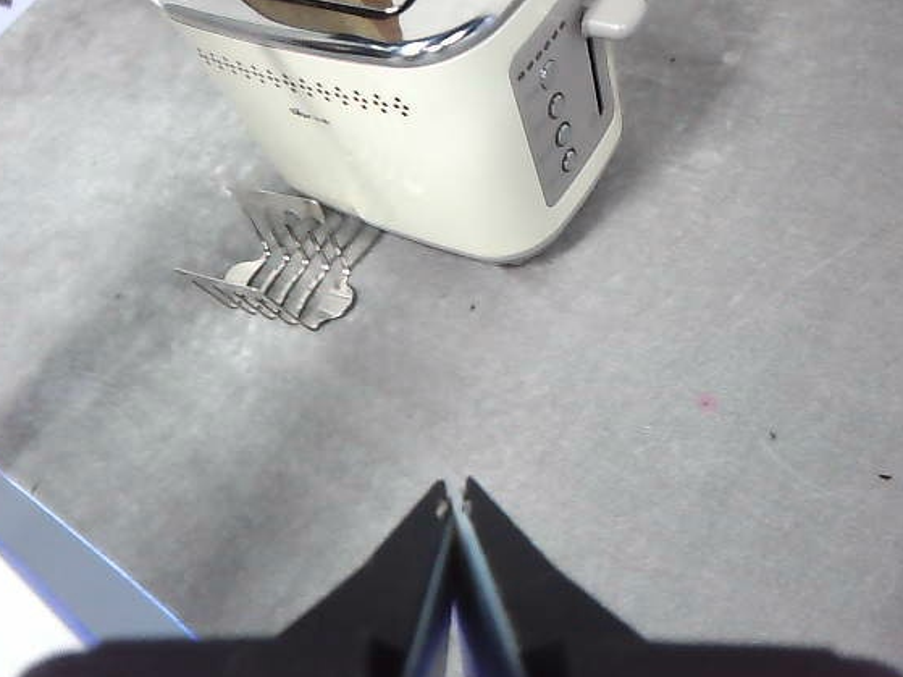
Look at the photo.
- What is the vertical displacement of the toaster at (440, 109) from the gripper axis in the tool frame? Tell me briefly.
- 6 centimeters up in the wrist view.
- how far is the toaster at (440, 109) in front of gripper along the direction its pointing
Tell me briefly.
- It's 27 centimeters.
